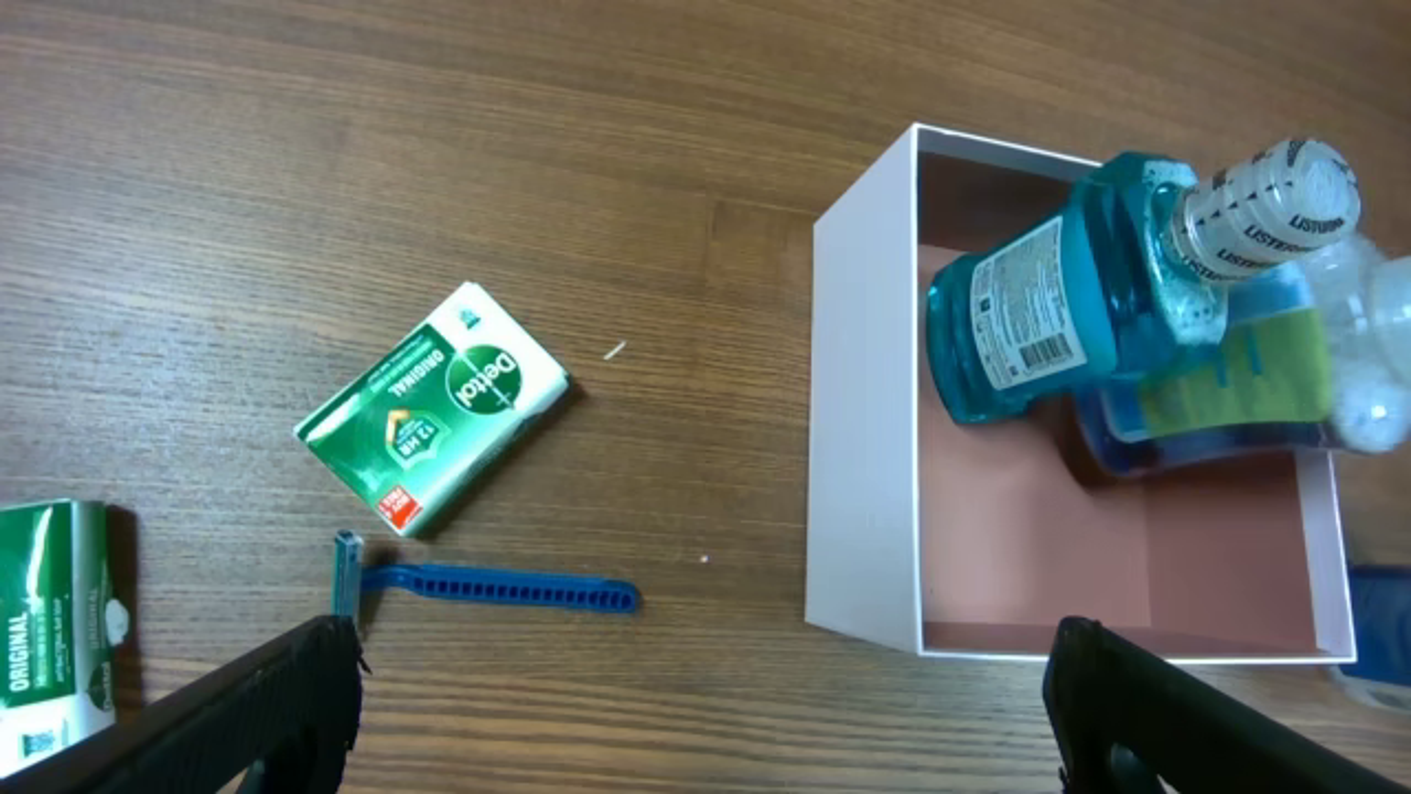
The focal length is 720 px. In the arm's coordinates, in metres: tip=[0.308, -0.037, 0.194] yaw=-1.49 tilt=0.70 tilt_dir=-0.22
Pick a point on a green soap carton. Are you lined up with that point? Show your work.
Green soap carton: at (413, 428)
Spot straight below the gripper: (579, 585)
Offset right in the picture ≈ -0.066 m
Offset up in the picture ≈ 0.056 m
Picture right, in the arm's axes = (cos(yaw), sin(yaw)) = (cos(-1.49), sin(-1.49)) = (0.081, -0.997)
Picture up, in the arm's axes = (-sin(yaw), cos(yaw)) = (0.997, 0.081)
Move = offset right × picture right + offset up × picture up = -0.066 × (0.081, -0.997) + 0.056 × (0.997, 0.081) = (0.050, 0.070) m
Target = tip + move = (0.308, -0.037) + (0.050, 0.070) = (0.358, 0.033) m
Distance to move = √(0.050² + 0.070²) = 0.086 m
Lined up (within 0.02 m)? 0.086 ≥ 0.02, so no
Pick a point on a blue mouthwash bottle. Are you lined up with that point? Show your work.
Blue mouthwash bottle: at (1081, 307)
Spot straight below the gripper: (579, 585)
Offset right in the picture ≈ 0.165 m
Offset up in the picture ≈ 0.100 m
Picture right, in the arm's axes = (cos(yaw), sin(yaw)) = (cos(-1.49), sin(-1.49)) = (0.081, -0.997)
Picture up, in the arm's axes = (-sin(yaw), cos(yaw)) = (0.997, 0.081)
Move = offset right × picture right + offset up × picture up = 0.165 × (0.081, -0.997) + 0.100 × (0.997, 0.081) = (0.113, -0.156) m
Target = tip + move = (0.308, -0.037) + (0.113, -0.156) = (0.421, -0.193) m
Distance to move = √(0.113² + (-0.156)²) = 0.193 m
Lined up (within 0.02 m)? 0.193 ≥ 0.02, so no
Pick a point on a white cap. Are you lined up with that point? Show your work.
White cap: at (1275, 206)
Spot straight below the gripper: (579, 585)
Offset right in the picture ≈ 0.165 m
Offset up in the picture ≈ 0.105 m
Picture right, in the arm's axes = (cos(yaw), sin(yaw)) = (cos(-1.49), sin(-1.49)) = (0.081, -0.997)
Picture up, in the arm's axes = (-sin(yaw), cos(yaw)) = (0.997, 0.081)
Move = offset right × picture right + offset up × picture up = 0.165 × (0.081, -0.997) + 0.105 × (0.997, 0.081) = (0.118, -0.156) m
Target = tip + move = (0.308, -0.037) + (0.118, -0.156) = (0.426, -0.193) m
Distance to move = √(0.118² + (-0.156)²) = 0.196 m
Lined up (within 0.02 m)? 0.196 ≥ 0.02, so no
